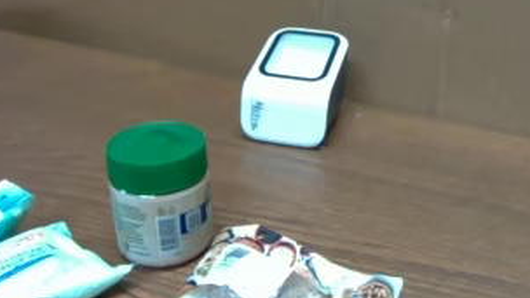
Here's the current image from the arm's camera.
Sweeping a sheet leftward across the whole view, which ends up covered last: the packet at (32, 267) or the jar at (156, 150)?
The packet.
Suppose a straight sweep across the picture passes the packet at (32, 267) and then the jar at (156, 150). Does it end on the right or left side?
Right.
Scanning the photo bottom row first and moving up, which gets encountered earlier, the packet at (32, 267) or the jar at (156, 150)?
The packet.
